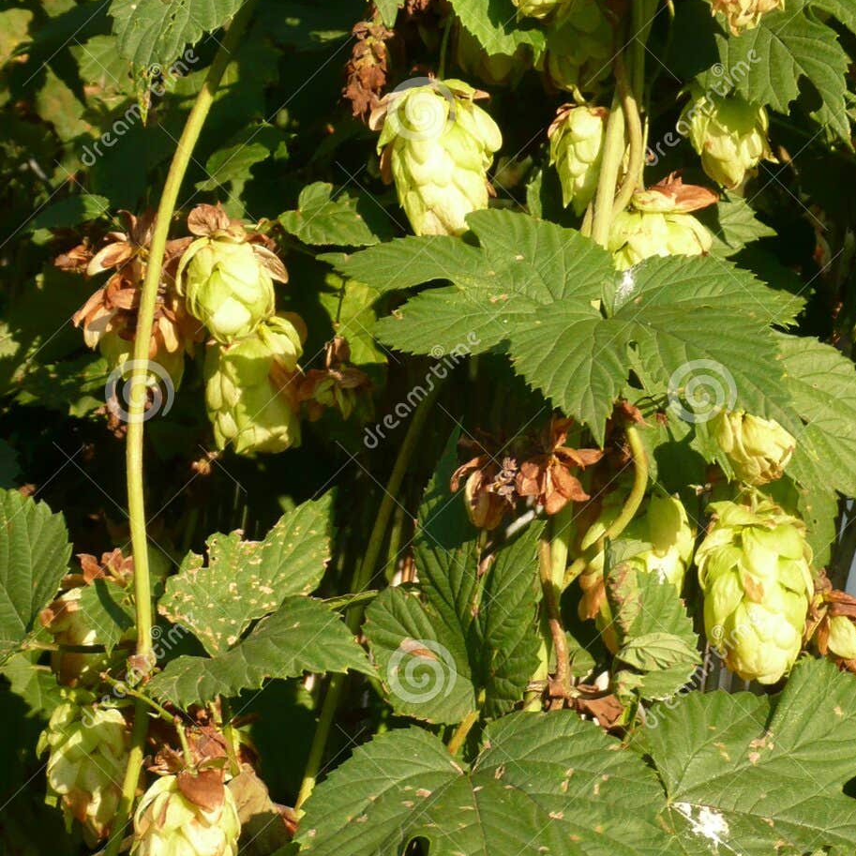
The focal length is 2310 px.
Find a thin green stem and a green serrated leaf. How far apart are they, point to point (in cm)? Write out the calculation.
Thin green stem: at (149, 313), depth ~ 50.1 cm
Green serrated leaf: at (266, 656), depth ~ 46.2 cm
Gap across the image ~ 7.9 cm
Depth gap = 50.1 - 46.2 = 3.9 cm
Total distance = sqrt(gap across the image**2 + depth gap**2) = sqrt(7.9**2 + 3.9**2) = 8.8 cm
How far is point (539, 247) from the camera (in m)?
0.478
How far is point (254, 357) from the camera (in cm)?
51.7
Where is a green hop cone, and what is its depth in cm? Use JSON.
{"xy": [757, 588], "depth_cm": 48.9}
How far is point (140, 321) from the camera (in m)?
0.504
